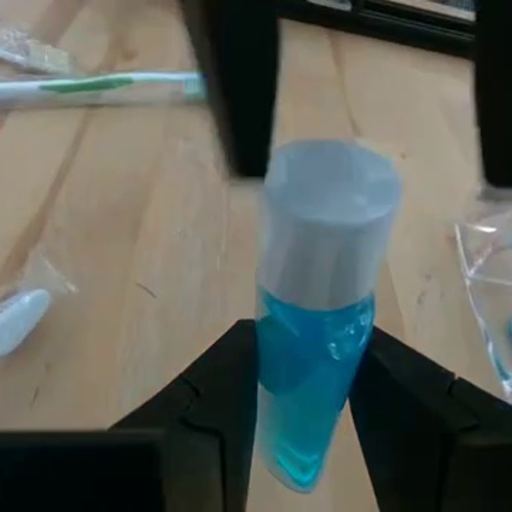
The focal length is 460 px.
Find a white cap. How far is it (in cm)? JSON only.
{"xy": [333, 184], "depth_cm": 6.7}
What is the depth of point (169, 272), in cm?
22.7
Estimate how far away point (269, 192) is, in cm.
6.6
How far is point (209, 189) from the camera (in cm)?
27.5
